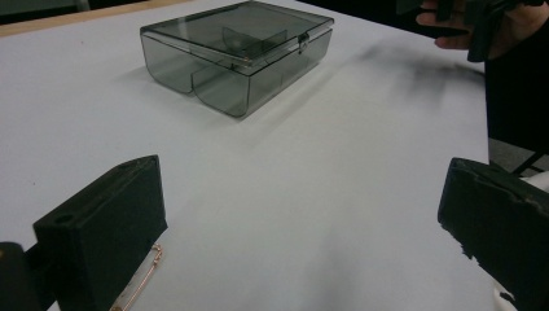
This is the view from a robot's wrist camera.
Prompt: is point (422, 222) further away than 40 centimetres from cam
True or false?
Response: False

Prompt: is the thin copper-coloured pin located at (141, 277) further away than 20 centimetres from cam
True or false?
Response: False

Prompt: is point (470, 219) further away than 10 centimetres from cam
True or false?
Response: False

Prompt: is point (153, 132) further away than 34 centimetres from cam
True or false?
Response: False

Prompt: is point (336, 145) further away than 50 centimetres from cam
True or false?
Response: False

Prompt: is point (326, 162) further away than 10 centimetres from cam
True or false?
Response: True

